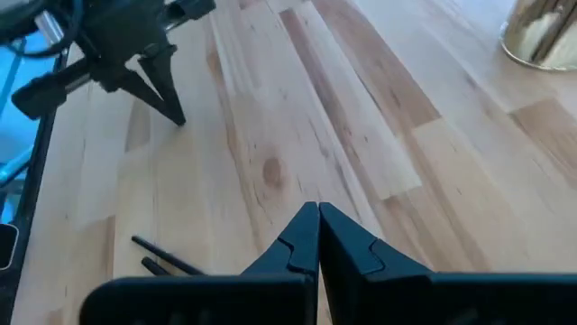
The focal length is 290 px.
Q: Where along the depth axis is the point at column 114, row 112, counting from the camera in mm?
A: Looks like 351 millimeters.
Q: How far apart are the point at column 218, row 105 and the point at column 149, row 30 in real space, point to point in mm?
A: It's about 100 millimeters.
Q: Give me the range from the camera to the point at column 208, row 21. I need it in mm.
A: That's 401 millimeters.
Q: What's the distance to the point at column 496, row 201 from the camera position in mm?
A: About 205 millimeters.
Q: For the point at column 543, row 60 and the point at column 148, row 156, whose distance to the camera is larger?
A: The point at column 148, row 156 sits farther back.
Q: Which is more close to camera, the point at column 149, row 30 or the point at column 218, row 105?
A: Should be the point at column 149, row 30.
